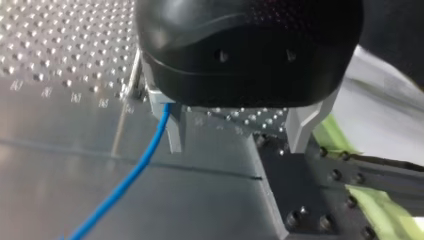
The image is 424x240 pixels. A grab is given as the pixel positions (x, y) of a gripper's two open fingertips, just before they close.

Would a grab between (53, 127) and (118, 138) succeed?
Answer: No

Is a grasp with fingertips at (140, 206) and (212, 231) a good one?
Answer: No

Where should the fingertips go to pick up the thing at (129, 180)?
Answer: [[109, 203], [164, 146]]

